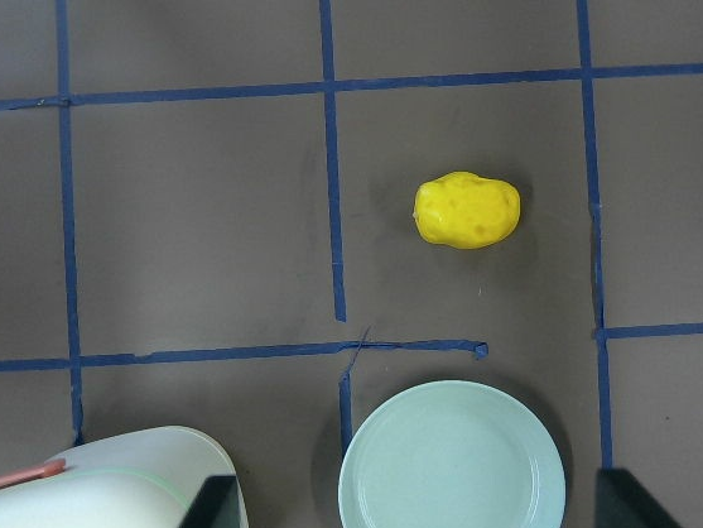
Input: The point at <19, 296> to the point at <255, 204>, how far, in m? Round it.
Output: Best guess: 0.23 m.
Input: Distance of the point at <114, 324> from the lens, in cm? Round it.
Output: About 54 cm from the camera.
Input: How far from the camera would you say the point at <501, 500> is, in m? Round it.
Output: It's roughly 0.52 m from the lens.
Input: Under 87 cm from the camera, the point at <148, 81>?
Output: Yes
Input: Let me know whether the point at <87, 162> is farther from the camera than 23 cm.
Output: Yes
